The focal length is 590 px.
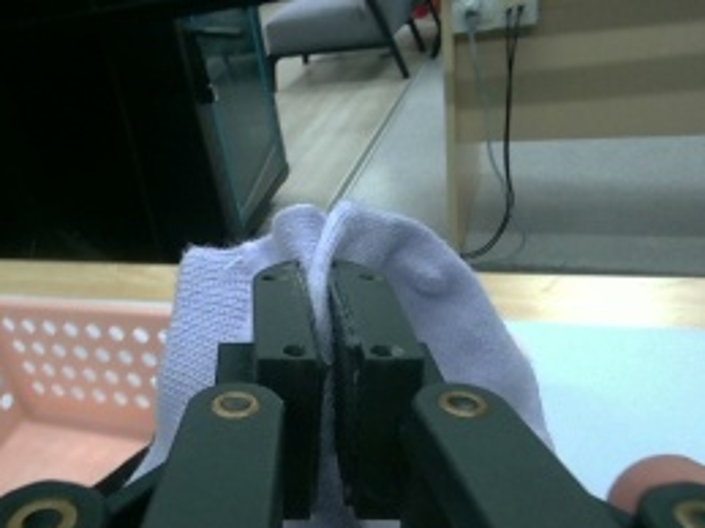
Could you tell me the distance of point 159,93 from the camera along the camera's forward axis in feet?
4.334

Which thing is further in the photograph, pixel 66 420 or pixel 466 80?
pixel 466 80

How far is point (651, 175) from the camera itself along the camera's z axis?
1883 mm

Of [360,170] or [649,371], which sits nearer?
[649,371]

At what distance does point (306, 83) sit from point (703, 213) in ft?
7.028

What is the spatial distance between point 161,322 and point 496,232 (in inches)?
60.21

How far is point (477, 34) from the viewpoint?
4.309 feet

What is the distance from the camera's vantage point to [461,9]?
4.237 feet

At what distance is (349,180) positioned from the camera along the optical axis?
6.898ft

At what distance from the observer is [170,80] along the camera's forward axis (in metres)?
1.320

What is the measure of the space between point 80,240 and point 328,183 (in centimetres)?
92.3

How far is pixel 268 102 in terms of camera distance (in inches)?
75.73

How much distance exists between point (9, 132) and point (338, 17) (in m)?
2.028

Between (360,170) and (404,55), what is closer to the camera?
(360,170)

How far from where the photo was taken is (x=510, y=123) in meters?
1.396

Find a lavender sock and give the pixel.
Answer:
(401, 276)

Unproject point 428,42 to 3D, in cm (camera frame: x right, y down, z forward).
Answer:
(40.8, -123.2, 341.8)

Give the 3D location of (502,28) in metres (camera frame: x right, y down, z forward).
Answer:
(0.304, -0.489, 1.299)
